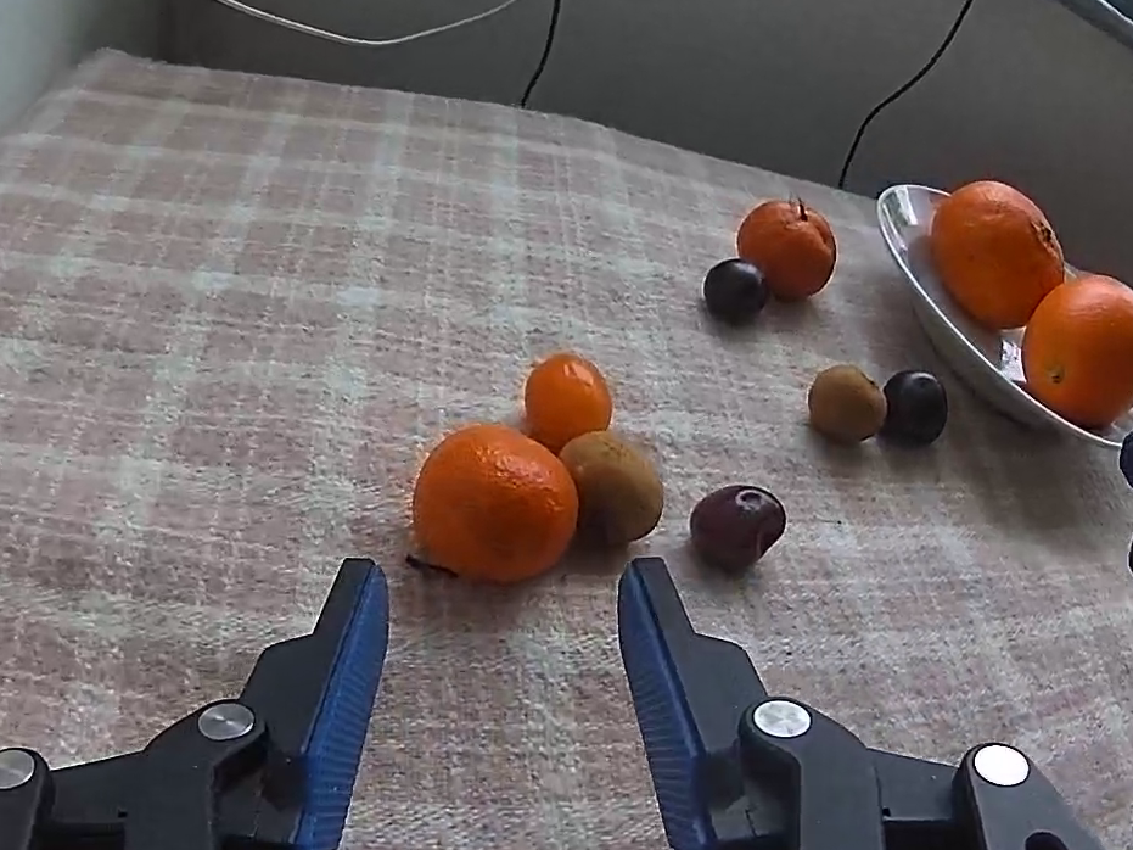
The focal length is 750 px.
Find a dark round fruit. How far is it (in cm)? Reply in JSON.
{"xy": [732, 525], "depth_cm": 18.2}
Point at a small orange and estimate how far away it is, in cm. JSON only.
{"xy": [494, 509], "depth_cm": 15.5}
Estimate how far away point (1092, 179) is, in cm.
52.5
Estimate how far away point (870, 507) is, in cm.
22.0
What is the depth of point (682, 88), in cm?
47.5
